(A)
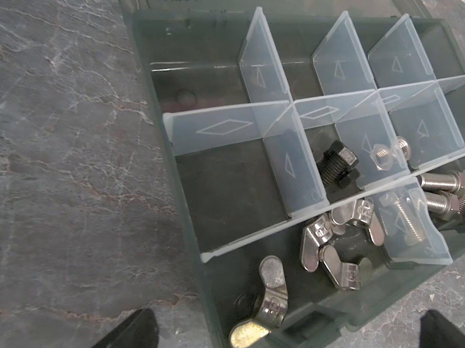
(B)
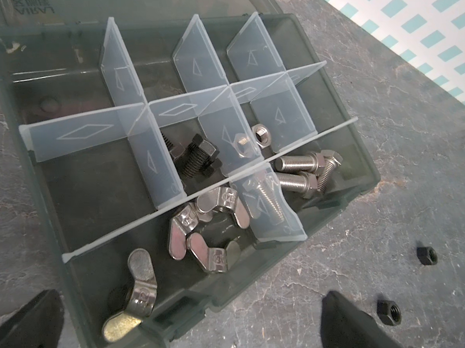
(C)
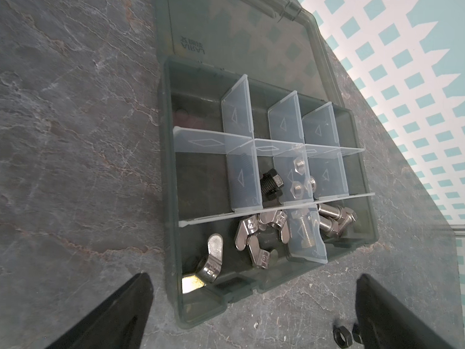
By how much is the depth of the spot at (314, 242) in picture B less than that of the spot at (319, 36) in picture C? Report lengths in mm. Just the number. 87
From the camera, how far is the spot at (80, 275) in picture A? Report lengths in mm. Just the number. 165
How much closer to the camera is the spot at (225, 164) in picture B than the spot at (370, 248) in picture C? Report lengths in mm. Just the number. 126
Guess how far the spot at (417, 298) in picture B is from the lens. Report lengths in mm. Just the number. 364
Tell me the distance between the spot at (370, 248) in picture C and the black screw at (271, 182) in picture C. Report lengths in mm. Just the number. 276
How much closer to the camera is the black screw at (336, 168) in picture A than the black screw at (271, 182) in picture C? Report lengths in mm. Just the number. 44
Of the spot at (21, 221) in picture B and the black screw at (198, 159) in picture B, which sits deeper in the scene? black screw at (198, 159) in picture B
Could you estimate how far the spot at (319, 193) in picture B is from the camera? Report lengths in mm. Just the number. 297
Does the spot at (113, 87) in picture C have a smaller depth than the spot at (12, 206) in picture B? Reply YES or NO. NO.
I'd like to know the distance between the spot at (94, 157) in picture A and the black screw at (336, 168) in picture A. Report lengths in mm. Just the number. 162
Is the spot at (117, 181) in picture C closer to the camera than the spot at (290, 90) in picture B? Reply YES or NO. YES.
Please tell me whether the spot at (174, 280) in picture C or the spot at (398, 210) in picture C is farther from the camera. spot at (398, 210) in picture C
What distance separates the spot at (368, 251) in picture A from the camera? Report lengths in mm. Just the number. 200
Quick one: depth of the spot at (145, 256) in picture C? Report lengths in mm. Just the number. 186
